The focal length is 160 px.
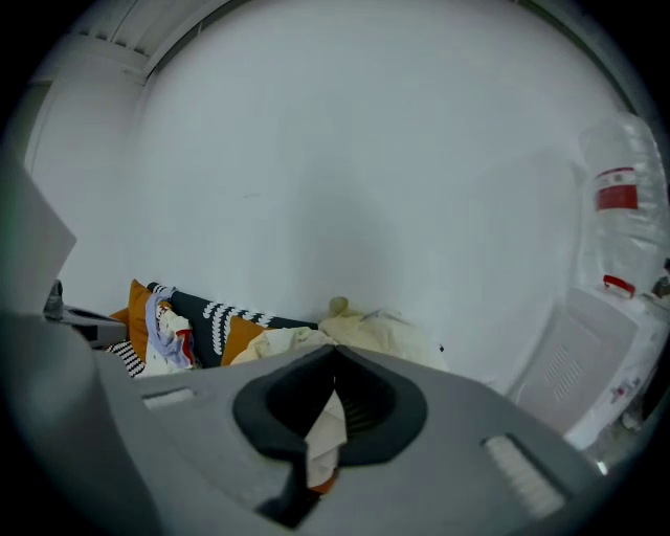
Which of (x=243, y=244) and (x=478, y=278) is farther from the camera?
(x=243, y=244)

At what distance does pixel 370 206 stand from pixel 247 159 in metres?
0.387

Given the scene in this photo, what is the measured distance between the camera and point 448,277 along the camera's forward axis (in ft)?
1.127

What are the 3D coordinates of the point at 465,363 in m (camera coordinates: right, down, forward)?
(0.417, 0.312, 0.383)

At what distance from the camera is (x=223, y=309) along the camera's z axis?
0.492 m

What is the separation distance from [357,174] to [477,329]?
535 mm

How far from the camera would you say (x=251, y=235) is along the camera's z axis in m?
0.432

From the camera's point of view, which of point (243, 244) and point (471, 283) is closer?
point (471, 283)

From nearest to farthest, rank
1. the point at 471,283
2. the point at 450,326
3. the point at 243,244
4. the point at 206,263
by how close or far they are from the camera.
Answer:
1. the point at 471,283
2. the point at 450,326
3. the point at 243,244
4. the point at 206,263

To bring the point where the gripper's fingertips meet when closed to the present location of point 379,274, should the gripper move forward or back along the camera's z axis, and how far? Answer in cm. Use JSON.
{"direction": "forward", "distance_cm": 27.4}

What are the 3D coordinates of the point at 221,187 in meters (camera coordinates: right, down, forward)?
(-0.377, -0.262, 0.417)

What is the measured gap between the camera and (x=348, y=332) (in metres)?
0.303

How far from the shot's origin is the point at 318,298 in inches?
16.99

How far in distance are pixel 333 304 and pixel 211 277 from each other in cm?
47.9

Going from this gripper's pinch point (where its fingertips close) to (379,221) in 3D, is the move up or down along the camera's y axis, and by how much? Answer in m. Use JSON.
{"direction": "up", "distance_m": 0.161}

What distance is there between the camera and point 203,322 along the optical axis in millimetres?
480

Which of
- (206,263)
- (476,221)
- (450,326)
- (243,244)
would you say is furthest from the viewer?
(206,263)

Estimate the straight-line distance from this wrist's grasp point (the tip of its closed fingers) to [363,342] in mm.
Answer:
195

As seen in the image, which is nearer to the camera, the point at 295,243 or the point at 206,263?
the point at 295,243

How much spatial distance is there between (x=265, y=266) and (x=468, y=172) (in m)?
0.590

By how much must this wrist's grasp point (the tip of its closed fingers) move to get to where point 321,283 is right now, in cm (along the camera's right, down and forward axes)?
(-3.3, -1.3, 31.2)

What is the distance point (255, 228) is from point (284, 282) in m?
0.177

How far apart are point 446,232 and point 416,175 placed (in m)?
0.150

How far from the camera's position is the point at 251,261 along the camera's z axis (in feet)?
1.483

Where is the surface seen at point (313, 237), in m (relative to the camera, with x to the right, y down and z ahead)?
(-0.059, -0.078, 0.394)

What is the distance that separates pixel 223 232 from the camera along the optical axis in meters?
0.453

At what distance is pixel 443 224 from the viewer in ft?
1.048
